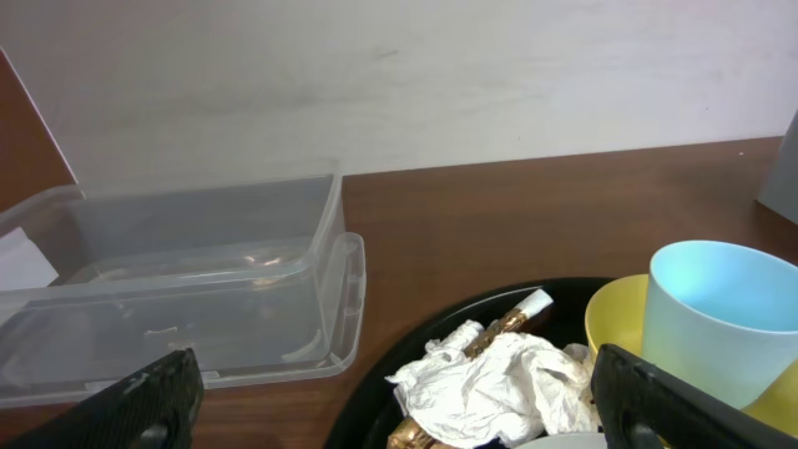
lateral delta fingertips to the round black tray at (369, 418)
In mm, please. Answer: 19 mm left.
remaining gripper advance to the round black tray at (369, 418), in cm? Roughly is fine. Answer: 10 cm.
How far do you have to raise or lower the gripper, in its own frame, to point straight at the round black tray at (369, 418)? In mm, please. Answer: 150 mm down.
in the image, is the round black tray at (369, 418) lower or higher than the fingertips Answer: Lower.
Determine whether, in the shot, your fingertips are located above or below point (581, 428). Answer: Above.
